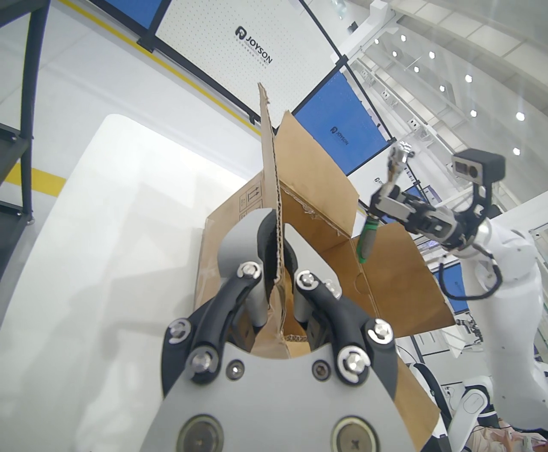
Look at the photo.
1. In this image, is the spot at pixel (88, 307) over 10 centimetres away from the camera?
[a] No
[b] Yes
b
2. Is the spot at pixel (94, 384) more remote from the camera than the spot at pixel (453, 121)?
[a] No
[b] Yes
a
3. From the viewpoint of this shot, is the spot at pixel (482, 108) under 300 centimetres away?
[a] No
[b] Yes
a
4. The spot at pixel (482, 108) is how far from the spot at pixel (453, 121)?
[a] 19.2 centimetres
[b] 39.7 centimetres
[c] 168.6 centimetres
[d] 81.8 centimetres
d
